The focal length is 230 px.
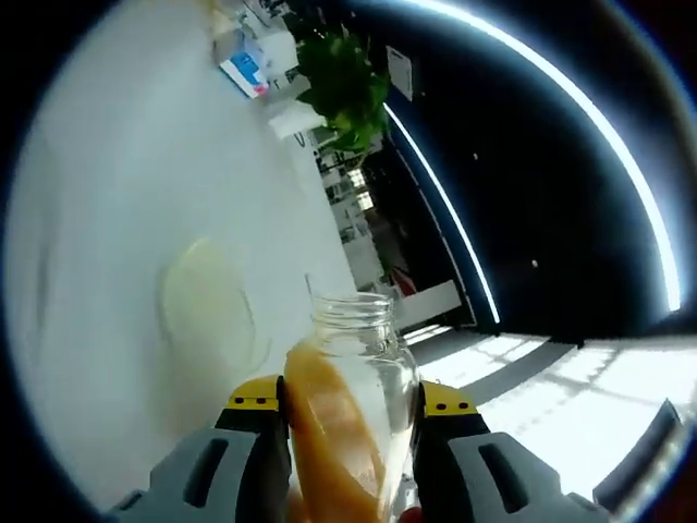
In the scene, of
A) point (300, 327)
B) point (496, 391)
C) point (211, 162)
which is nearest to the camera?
point (211, 162)

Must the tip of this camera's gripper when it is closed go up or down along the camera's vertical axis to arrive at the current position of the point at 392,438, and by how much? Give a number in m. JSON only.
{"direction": "down", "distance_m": 0.018}

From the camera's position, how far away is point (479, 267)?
11.918 ft

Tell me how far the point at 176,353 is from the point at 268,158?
1.287 ft

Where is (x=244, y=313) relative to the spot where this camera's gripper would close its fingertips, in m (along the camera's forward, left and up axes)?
(0.053, 0.110, 0.017)

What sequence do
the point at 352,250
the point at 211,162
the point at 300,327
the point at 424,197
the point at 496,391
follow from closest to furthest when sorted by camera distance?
1. the point at 211,162
2. the point at 300,327
3. the point at 496,391
4. the point at 352,250
5. the point at 424,197

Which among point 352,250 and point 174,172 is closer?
point 174,172

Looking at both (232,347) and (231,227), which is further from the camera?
(231,227)

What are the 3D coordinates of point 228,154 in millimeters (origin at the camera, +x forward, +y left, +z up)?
(226, 161, 142)

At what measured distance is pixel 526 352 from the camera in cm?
223.3

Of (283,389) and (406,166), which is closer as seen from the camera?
(283,389)

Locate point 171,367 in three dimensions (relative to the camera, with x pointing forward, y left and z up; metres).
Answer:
(0.086, 0.101, -0.053)

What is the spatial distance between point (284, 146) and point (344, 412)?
2.110ft

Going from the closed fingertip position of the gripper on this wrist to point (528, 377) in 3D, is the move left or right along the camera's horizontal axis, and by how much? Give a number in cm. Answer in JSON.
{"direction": "right", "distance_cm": 159.7}

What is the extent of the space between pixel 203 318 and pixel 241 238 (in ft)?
0.36

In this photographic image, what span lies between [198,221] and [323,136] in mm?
3128

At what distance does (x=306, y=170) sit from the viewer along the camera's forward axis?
787mm

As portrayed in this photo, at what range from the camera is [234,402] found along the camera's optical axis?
0.07 m

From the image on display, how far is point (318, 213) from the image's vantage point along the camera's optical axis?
0.73m

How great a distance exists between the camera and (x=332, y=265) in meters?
0.66

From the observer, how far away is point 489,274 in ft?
11.45

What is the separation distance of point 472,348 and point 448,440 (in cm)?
430.6

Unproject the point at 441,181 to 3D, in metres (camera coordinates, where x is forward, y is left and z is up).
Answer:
(3.923, -1.549, 1.641)

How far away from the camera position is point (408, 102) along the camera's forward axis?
11.655ft

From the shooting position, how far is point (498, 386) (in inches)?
68.41

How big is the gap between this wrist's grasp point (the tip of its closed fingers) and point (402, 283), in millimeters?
5167

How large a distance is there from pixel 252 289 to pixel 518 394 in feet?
7.06
